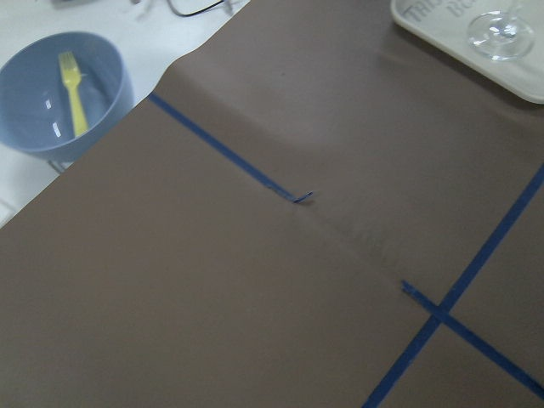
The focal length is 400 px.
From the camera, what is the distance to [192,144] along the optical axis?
0.45 meters

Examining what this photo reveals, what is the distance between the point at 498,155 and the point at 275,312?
272mm

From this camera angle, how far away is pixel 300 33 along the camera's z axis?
490mm

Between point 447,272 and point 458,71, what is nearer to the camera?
point 447,272

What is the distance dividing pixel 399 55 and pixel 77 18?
0.51m

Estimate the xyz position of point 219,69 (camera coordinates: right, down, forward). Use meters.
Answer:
(-0.064, -0.166, 0.478)

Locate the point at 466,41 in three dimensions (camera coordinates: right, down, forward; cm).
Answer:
(22.0, -18.8, 44.8)

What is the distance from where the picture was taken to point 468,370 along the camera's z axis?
335 mm

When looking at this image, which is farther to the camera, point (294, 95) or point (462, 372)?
point (294, 95)

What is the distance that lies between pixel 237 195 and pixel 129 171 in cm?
13.2

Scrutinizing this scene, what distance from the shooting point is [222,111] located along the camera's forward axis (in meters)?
0.45

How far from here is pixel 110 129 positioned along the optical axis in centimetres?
45.6

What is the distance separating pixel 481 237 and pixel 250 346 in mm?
239

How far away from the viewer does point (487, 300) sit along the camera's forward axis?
1.156 ft

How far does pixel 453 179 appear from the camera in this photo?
0.40 metres

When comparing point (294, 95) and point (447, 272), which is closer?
point (447, 272)

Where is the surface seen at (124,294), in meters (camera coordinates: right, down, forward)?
(-0.148, 0.088, 0.397)

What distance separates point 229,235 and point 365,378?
18.3 centimetres

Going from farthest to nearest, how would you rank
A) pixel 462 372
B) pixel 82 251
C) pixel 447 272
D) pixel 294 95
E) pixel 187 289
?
pixel 294 95, pixel 82 251, pixel 187 289, pixel 447 272, pixel 462 372

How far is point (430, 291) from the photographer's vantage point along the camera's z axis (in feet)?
1.17

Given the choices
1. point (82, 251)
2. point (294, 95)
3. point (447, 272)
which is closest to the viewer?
point (447, 272)

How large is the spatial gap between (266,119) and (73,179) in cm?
23.1

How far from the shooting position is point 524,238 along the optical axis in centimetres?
36.8
